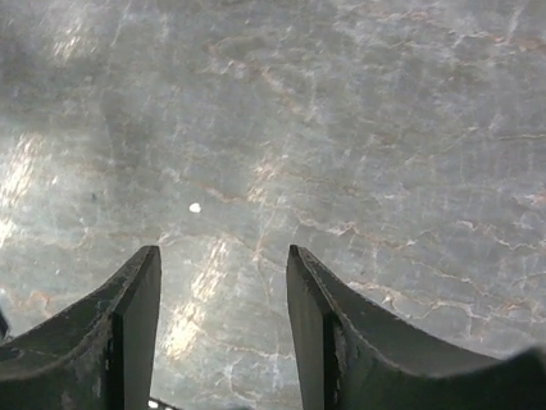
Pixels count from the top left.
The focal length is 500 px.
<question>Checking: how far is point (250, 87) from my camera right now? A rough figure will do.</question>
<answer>About 33 centimetres from the camera.</answer>
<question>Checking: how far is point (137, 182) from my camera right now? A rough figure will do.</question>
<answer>About 34 centimetres from the camera.</answer>
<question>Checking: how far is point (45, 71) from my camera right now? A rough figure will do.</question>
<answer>About 32 centimetres from the camera.</answer>
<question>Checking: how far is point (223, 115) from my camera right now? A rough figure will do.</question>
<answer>About 34 centimetres from the camera.</answer>
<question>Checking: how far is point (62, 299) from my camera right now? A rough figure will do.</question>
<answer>About 35 centimetres from the camera.</answer>
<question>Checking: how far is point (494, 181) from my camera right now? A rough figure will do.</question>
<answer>About 37 centimetres from the camera.</answer>
